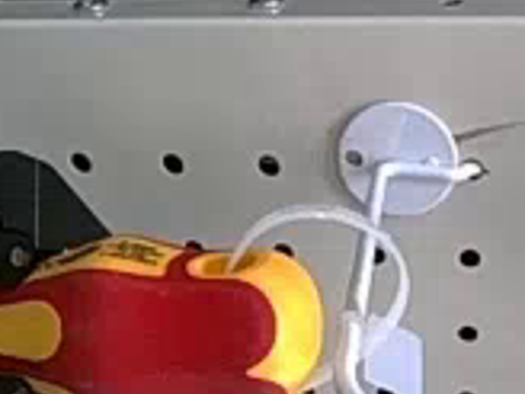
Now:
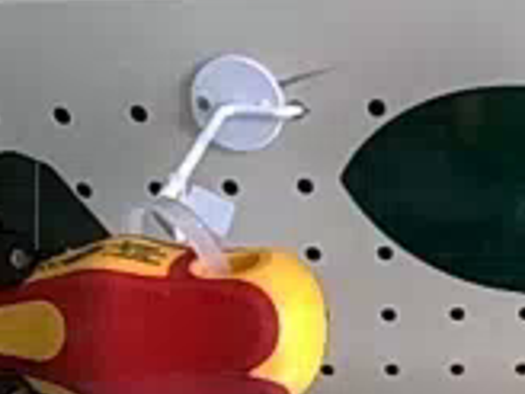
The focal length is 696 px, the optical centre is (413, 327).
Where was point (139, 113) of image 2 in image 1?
[269, 165]
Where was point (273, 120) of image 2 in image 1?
[443, 181]
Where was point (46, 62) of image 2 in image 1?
[157, 101]
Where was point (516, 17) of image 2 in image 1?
out of view
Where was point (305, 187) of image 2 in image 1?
[470, 259]
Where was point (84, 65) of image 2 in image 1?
[206, 106]
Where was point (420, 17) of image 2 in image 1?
out of view
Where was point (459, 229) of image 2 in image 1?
out of view
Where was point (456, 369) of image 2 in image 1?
out of view
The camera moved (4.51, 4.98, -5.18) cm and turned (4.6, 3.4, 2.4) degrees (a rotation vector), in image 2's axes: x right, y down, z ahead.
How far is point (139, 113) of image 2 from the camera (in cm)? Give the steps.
Same point in image 1: (269, 165)
Lens distortion: small
Corrected for the turn = (269, 165) rotated by (-4.6, -3.4, -2.4) degrees = (222, 228)
Disparity in y = 228 − 113 = 115 px
Pixels from centre = 228 − 327 = -99 px
Depth = (focal length × move down − pixels from centre × move ahead) ÷ disparity = (696 × 4.98 − (-99) × (-5.18)) ÷ 115 = (3466.08 − 512.82) ÷ 115 = 2953.26 ÷ 115 = 25.7 cm
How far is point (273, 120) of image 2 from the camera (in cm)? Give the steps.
Same point in image 1: (443, 181)
Lens distortion: small
Corrected for the turn = (443, 181) rotated by (-4.6, -3.4, -2.4) degrees = (397, 238)
Disparity in x = 397 − 273 = 124 px
Pixels from centre = 397 − 413 = -16 px
Depth = (focal length × move right − pixels from centre × move ahead) ÷ disparity = (696 × 4.51 − (-16) × (-5.18)) ÷ 124 = (3138.96 − 82.88) ÷ 124 = 3056.08 ÷ 124 = 24.6 cm
